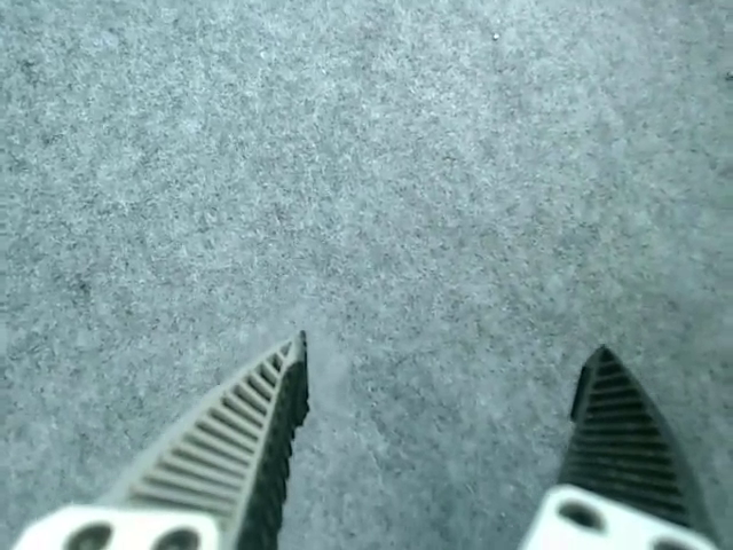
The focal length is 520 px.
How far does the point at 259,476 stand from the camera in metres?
0.09

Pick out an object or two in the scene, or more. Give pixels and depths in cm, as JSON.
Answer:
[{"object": "bare grey table covering", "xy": [343, 139], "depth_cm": 20.4}]

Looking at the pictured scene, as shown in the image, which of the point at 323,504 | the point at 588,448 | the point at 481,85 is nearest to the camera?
the point at 588,448

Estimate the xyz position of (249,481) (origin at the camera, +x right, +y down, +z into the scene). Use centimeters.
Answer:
(-1.9, 3.4, 8.5)

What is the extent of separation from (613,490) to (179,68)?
0.683 feet

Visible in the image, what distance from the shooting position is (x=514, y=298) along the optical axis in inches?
7.45

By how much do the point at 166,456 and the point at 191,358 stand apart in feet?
0.32

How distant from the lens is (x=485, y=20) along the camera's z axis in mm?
219

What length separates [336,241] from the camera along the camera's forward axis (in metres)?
0.19

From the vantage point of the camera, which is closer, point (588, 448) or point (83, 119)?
point (588, 448)

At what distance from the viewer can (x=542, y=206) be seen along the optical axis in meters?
0.20

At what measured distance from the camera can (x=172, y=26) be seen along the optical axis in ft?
0.70

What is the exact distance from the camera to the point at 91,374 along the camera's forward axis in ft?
0.59

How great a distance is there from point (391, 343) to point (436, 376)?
0.02 meters

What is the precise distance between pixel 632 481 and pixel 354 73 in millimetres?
179

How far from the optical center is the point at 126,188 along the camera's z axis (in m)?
0.20

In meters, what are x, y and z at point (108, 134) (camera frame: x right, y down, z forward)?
(-0.100, -0.055, 0.202)
